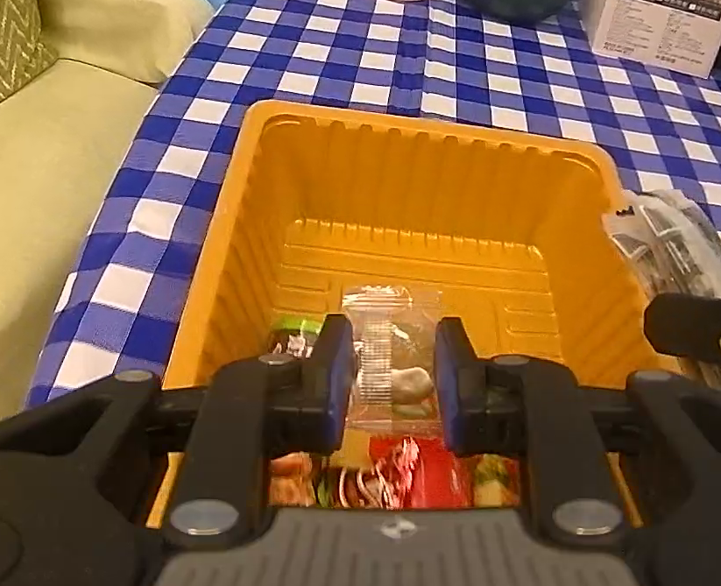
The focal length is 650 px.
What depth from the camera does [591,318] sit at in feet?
1.092

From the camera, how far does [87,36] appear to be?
1.036 m

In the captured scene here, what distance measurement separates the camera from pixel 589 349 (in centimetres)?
32.9

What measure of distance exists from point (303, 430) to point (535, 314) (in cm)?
29.1

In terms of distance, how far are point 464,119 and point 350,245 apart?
0.529 ft

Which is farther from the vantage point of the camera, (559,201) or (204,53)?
(204,53)

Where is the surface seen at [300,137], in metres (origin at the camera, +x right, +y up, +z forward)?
(-0.035, 0.087, 0.361)

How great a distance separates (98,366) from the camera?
1.030 feet

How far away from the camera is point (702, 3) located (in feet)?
1.733

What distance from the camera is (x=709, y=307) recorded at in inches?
6.49

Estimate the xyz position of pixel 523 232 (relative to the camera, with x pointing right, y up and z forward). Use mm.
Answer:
(101, 36, 397)

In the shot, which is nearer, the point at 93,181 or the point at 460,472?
the point at 460,472

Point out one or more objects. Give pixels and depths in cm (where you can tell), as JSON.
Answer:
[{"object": "orange tray", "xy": [428, 152], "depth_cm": 36.7}, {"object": "small clear snack packet", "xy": [386, 356]}]

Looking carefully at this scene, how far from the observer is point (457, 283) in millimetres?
377

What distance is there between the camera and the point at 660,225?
201mm

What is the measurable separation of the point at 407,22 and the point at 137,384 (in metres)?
0.561

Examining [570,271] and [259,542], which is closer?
[259,542]

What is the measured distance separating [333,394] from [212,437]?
1.15 inches
